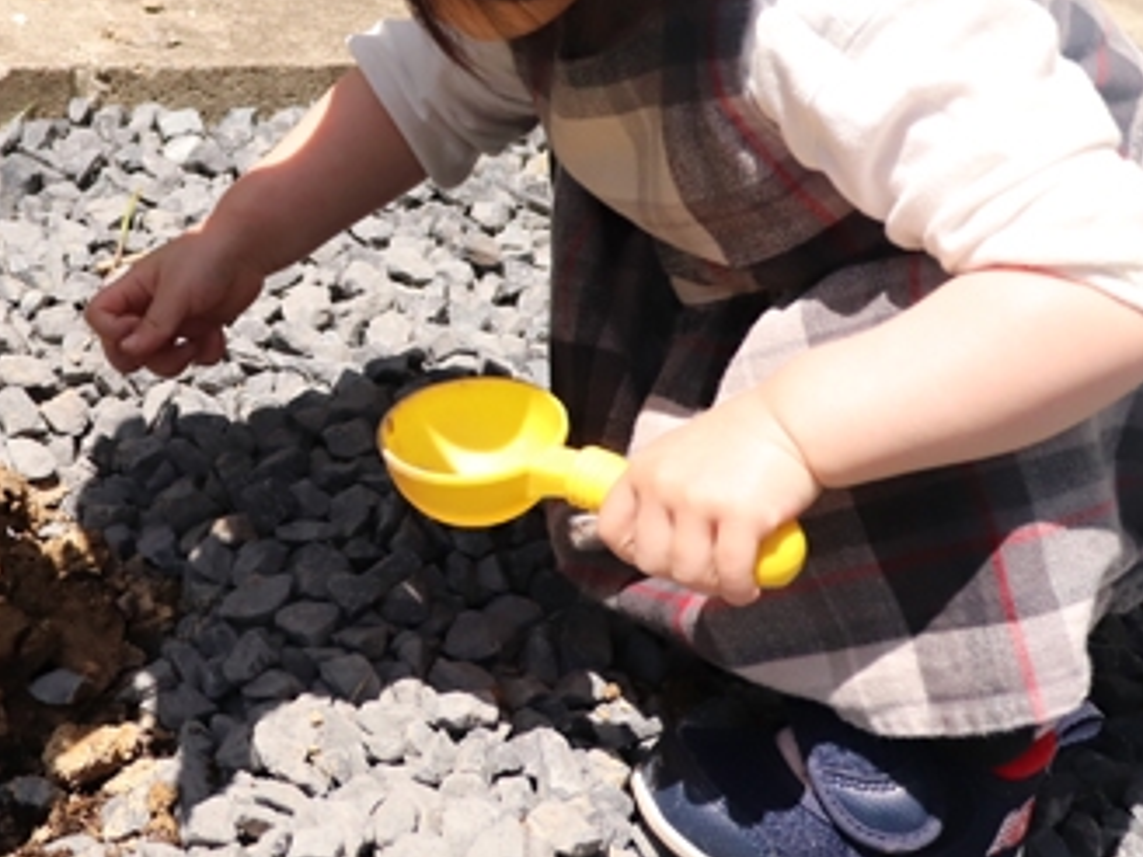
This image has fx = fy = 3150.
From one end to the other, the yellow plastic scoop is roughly 16 centimetres.
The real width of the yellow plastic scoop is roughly 5 centimetres.
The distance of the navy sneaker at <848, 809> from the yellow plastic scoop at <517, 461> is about 17 centimetres.
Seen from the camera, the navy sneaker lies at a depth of 113 centimetres.
